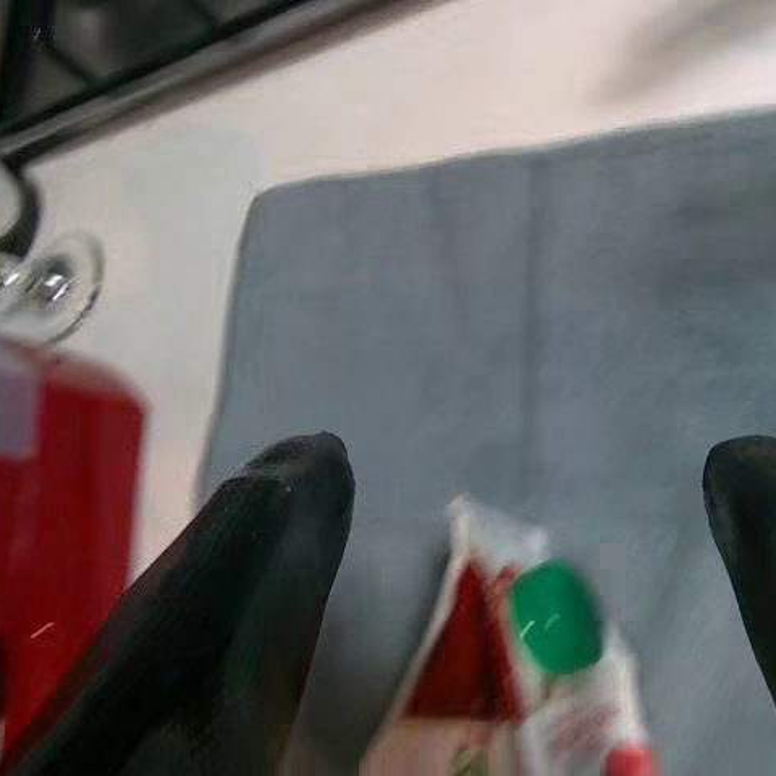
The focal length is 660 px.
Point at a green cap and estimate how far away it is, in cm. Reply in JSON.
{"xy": [556, 618], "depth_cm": 18.4}
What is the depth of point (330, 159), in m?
0.306
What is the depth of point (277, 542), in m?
0.071
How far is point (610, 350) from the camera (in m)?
0.226
